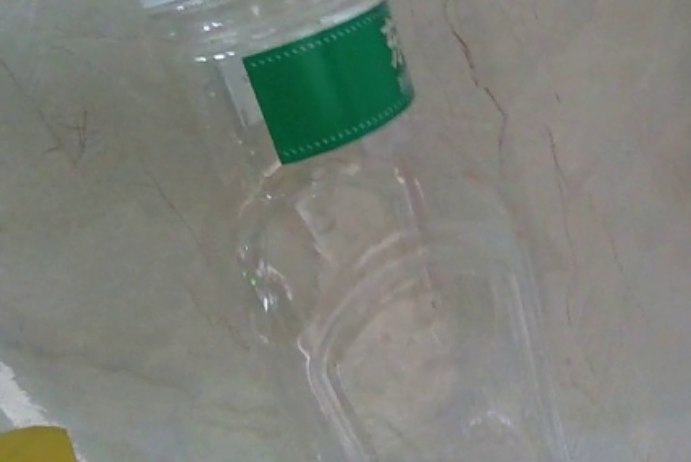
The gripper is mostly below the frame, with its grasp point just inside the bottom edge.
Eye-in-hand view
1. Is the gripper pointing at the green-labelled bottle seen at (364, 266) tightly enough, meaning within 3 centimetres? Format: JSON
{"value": true}
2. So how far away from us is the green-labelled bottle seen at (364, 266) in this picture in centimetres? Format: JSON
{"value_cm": 17.0}
